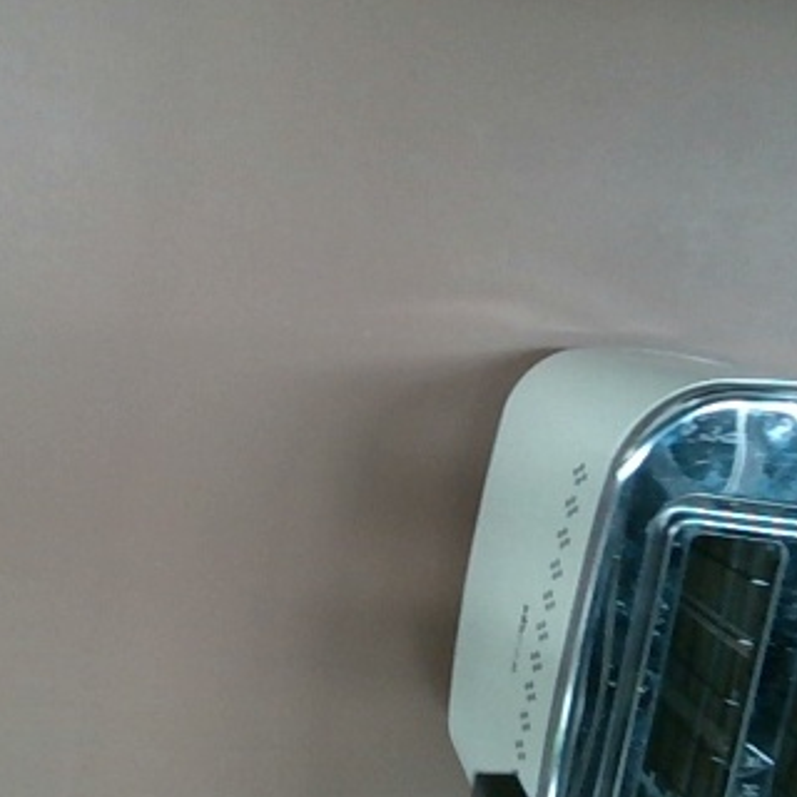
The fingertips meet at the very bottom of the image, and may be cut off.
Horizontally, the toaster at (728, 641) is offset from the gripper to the right.
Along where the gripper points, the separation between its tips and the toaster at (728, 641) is eight inches.
